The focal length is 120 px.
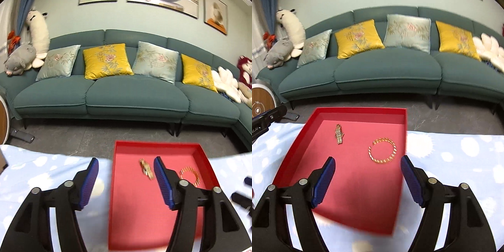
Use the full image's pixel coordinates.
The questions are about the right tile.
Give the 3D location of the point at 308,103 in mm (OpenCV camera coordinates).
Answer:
(-789, -262, 1186)

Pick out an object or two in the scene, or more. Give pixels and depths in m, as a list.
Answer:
- red tray [359, 114]: 0.297 m
- pale blue cloth [464, 155]: 0.210 m

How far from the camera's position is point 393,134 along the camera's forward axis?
27.6cm

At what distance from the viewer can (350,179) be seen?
0.691 feet

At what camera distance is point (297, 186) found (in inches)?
2.40

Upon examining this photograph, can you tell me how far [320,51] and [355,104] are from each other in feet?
2.240

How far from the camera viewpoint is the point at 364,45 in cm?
85.8

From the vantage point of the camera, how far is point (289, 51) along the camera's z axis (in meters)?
0.865

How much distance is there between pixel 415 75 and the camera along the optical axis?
64.4 cm

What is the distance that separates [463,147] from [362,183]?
0.775 ft

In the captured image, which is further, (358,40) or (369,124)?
(358,40)

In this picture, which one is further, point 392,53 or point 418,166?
point 392,53

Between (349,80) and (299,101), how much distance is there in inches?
38.00

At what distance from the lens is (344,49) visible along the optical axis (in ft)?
2.886

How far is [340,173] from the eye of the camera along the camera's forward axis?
22.1 cm

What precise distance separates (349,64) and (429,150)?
0.766 metres

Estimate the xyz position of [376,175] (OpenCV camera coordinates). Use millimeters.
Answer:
(-2, 93, 213)
